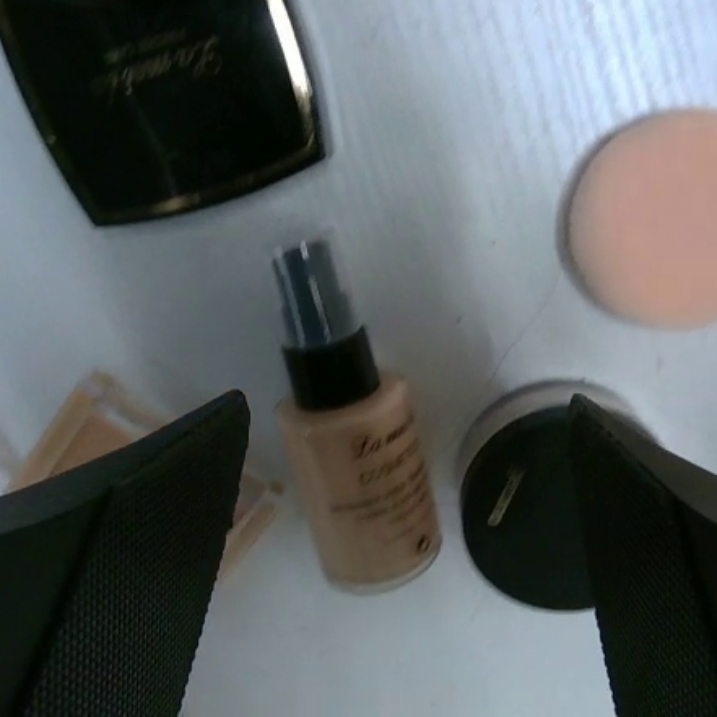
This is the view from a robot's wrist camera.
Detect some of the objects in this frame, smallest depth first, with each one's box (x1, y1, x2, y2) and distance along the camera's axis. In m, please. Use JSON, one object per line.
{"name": "foundation bottle", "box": [273, 239, 441, 592], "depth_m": 0.157}
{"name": "round jar with black lid", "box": [458, 380, 644, 611], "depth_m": 0.173}

